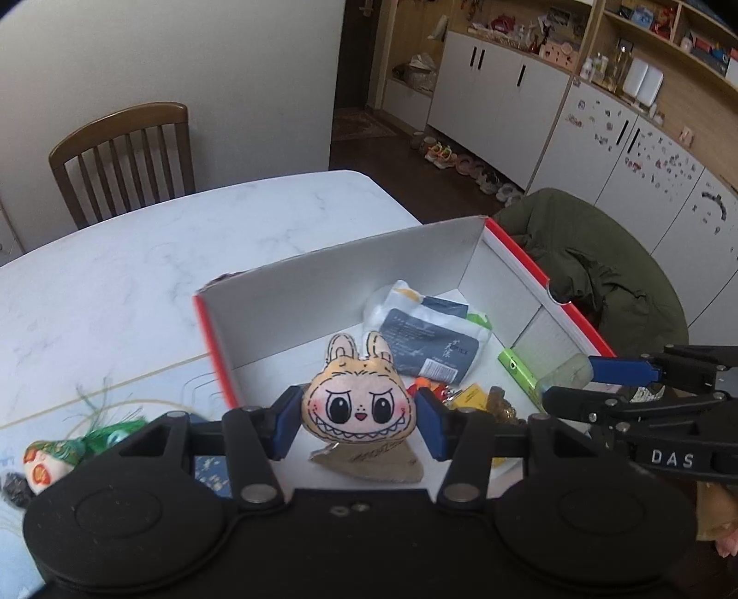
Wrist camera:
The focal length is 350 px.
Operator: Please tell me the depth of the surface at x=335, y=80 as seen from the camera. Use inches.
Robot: 41.1 in
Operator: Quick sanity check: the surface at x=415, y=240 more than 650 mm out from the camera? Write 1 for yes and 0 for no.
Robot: 0
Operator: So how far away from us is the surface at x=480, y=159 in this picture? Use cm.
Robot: 209.8 cm
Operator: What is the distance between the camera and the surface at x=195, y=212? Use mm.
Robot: 445 mm
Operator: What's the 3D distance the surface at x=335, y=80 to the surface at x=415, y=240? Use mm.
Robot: 1091 mm
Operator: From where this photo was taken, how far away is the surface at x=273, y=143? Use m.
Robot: 1.132 m
